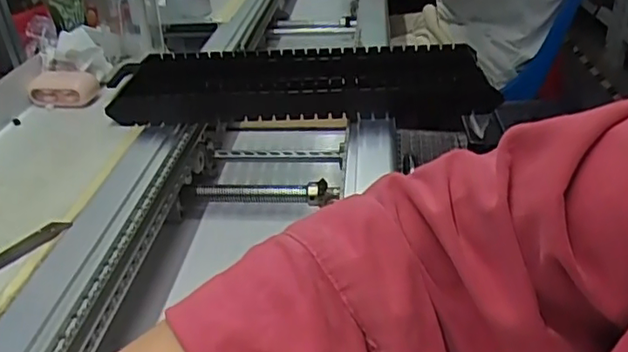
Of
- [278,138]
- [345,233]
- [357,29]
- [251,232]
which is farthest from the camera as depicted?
[357,29]

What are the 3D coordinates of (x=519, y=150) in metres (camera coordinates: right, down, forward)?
(0.092, -0.012, 0.261)

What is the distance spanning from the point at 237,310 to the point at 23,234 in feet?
0.95

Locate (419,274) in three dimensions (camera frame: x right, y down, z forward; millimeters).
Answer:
(49, 46, 271)

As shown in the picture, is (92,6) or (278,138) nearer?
(278,138)

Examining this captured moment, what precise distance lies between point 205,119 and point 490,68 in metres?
0.93

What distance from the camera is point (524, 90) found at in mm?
1303

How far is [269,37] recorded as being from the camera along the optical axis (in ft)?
3.60

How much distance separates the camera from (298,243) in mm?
273

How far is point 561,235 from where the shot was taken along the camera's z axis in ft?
0.77

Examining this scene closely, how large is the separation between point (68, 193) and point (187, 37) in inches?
25.69

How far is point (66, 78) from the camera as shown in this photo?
66.9cm

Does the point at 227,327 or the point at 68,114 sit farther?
the point at 68,114

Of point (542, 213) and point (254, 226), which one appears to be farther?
point (254, 226)

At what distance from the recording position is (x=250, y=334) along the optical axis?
0.815ft

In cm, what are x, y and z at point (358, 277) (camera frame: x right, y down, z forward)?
(2.0, 4.5, 26.0)

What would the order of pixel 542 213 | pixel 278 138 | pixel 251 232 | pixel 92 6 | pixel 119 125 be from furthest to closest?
pixel 92 6 → pixel 278 138 → pixel 251 232 → pixel 119 125 → pixel 542 213

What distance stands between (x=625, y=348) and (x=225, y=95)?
0.45 m

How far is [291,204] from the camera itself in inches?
26.44

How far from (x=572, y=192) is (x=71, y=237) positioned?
381mm

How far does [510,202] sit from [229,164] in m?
0.52

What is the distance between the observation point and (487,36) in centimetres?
132.0

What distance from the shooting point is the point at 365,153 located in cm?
62.1
